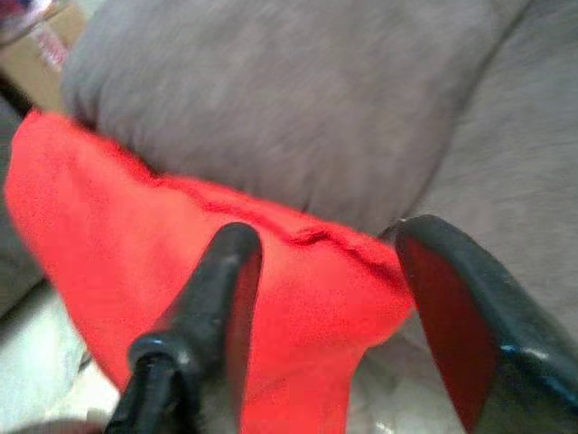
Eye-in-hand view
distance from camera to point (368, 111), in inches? 7.9 in
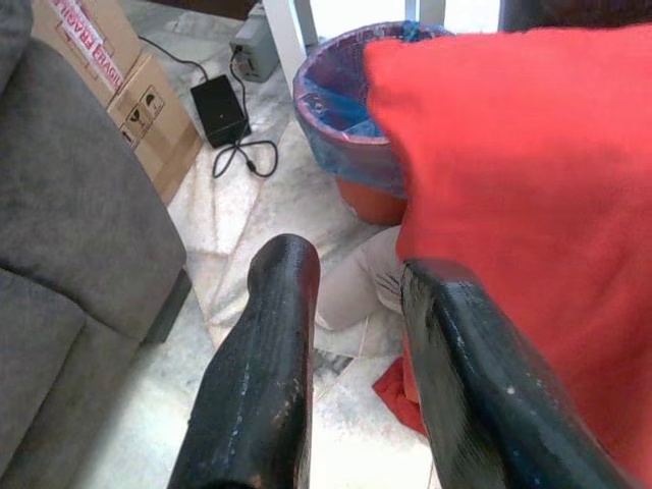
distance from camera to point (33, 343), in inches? 17.2 in
